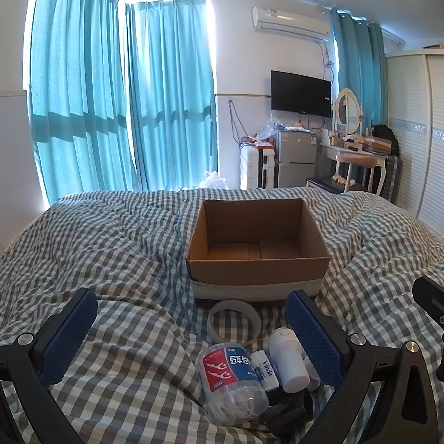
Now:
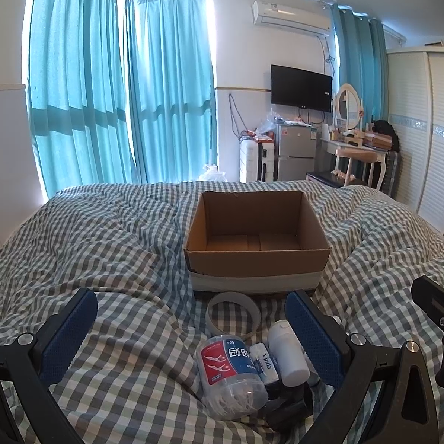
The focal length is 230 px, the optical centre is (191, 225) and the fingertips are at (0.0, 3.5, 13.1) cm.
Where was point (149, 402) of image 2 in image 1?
[151, 409]
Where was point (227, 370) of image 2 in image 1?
[228, 377]
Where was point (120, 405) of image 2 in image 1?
[124, 411]
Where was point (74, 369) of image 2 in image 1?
[78, 376]
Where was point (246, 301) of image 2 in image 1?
[247, 309]
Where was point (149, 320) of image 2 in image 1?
[151, 329]
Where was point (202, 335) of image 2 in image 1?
[204, 343]
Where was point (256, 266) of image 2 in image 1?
[257, 275]
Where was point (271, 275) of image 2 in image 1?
[272, 283]
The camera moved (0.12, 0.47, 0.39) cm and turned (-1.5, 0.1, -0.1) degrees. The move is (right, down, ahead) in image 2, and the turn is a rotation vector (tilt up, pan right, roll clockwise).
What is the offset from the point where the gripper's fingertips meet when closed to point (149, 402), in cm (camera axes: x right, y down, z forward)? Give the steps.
Match in image 1: (151, 409)
Lens distortion: too large to triangulate
Depth by eye ~ 15.4 cm
Right of the camera ~ -3.7 cm
Down from the camera ~ 15.6 cm
From the fingertips = (right, down, depth) - fingertips = (-3.7, 15.6, 15.4) - (0.0, 3.5, 13.1) = (-3.7, 12.1, 2.3) cm
Between the fingers? no
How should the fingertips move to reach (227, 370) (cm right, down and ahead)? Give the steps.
Match in image 1: (228, 377)
Lens distortion: too large to triangulate
Depth by eye ~ 18.9 cm
Right of the camera ~ 3.5 cm
Down from the camera ~ 14.2 cm
From the fingertips = (right, down, depth) - fingertips = (3.5, 14.2, 18.9) - (0.0, 3.5, 13.1) = (3.5, 10.7, 5.8) cm
Between the fingers? no
